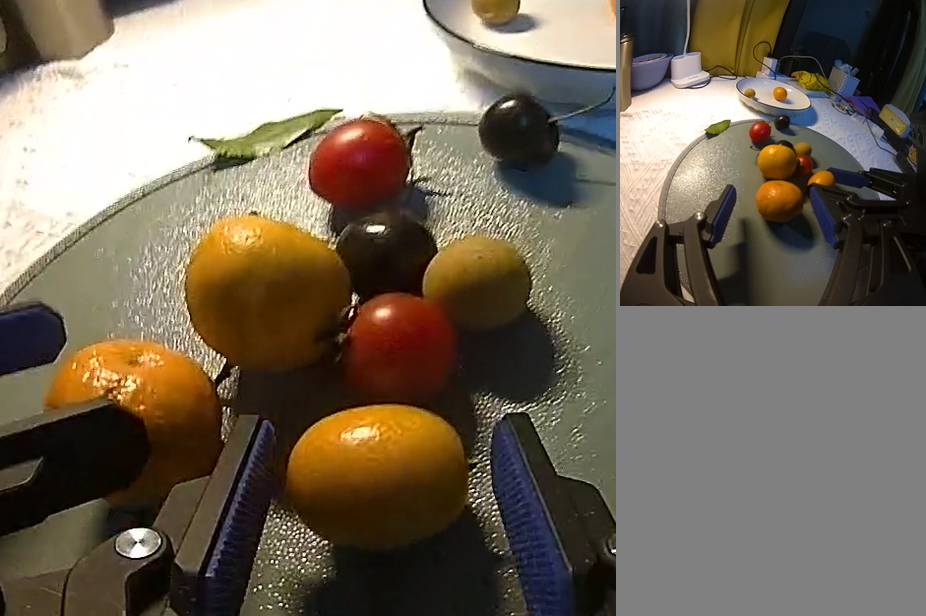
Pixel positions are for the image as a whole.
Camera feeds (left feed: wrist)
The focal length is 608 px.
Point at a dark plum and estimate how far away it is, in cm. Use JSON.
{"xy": [519, 131], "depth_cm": 19.1}
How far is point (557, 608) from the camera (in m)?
0.072
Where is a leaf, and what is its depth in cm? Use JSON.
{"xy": [263, 138], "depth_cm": 25.2}
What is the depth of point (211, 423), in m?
0.134
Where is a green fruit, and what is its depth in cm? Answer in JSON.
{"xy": [496, 1], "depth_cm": 26.9}
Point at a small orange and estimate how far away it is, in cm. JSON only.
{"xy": [378, 475], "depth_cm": 10.8}
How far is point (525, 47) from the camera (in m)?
0.262
